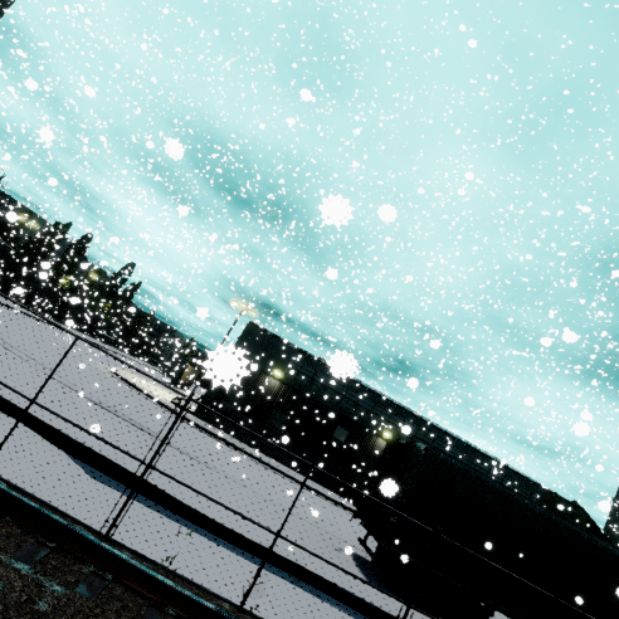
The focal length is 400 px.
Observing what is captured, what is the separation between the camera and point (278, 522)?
10.5 meters

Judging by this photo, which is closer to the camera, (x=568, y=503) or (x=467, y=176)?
(x=467, y=176)

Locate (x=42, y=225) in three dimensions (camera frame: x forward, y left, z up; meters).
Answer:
(71.90, 46.63, 14.25)

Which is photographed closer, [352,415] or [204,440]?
[204,440]

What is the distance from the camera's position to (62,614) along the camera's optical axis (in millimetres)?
3279

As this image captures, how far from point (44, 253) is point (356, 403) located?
2361 inches

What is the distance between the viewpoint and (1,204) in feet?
223

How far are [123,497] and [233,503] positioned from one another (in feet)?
11.7

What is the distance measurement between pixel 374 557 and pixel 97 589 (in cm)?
835

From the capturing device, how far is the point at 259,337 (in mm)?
30206

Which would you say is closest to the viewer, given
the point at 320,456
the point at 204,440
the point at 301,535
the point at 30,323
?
the point at 301,535

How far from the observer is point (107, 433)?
10.1 m

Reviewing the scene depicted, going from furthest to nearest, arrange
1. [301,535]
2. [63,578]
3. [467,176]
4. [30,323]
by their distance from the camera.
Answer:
[30,323]
[301,535]
[467,176]
[63,578]

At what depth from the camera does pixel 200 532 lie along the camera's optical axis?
27.0 feet

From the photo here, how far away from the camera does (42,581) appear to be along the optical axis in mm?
3547

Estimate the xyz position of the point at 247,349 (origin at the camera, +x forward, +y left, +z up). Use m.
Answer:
(29.86, 4.61, -3.08)

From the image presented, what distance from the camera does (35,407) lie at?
898cm

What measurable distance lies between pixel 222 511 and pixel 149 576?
15.8 ft

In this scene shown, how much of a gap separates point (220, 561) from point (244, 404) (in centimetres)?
2286

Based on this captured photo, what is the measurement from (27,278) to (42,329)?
676 inches

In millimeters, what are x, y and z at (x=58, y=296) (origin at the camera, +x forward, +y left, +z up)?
(55006, 33897, 1530)

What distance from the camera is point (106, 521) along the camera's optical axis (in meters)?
5.14

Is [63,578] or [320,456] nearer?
[63,578]
